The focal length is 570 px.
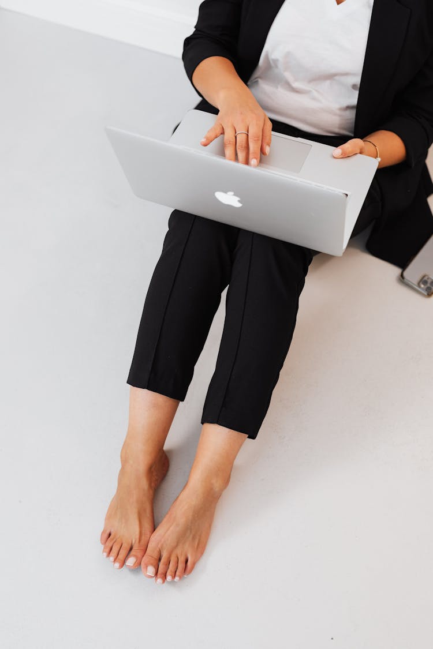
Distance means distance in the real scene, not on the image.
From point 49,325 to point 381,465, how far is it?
83 centimetres

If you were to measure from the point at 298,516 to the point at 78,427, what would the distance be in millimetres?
503

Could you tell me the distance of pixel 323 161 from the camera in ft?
3.35

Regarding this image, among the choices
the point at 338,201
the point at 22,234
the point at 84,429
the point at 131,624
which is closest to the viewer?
the point at 338,201

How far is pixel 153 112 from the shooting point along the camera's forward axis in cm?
183

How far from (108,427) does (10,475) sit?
0.73ft

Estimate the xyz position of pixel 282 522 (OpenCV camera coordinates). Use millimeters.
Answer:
(131, 395, 1133)

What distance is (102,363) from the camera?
4.37ft

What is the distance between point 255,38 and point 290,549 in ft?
3.43

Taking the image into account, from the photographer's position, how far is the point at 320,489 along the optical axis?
1168 millimetres

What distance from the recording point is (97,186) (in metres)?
1.65

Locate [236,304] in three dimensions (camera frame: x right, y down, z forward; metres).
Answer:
(0.04, -0.04, 1.08)

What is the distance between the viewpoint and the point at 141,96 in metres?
1.87

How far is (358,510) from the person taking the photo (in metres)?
1.14

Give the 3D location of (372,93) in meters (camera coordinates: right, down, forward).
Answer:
(0.32, -0.47, 1.16)

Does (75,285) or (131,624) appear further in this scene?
(75,285)

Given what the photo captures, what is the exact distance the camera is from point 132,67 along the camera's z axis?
1.96 meters

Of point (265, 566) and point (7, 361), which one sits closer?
point (265, 566)

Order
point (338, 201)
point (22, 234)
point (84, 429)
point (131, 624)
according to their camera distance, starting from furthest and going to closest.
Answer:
point (22, 234), point (84, 429), point (131, 624), point (338, 201)

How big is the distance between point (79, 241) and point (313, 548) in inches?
38.1

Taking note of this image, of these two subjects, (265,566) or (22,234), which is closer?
(265,566)

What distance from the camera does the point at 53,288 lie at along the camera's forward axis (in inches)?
57.2

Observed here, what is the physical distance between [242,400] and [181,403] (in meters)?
0.29
